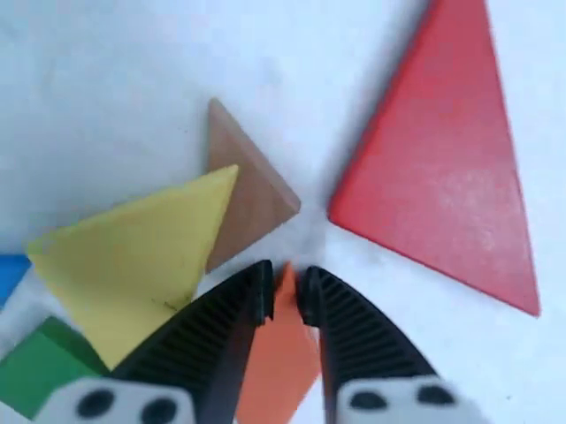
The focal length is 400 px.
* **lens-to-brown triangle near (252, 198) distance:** 4 inches
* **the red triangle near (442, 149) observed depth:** 4 inches
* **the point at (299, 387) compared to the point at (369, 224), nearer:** the point at (369, 224)
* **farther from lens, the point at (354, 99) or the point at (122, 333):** the point at (122, 333)
